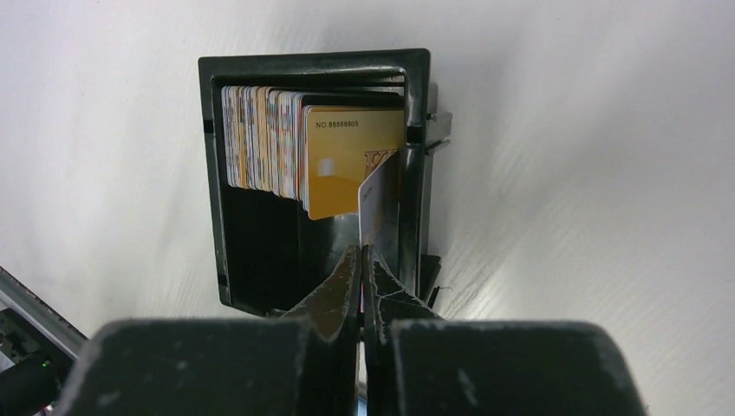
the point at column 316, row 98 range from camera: 7.3 inches.
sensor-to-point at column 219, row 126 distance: 7.8 inches.
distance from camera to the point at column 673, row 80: 7.3 inches.
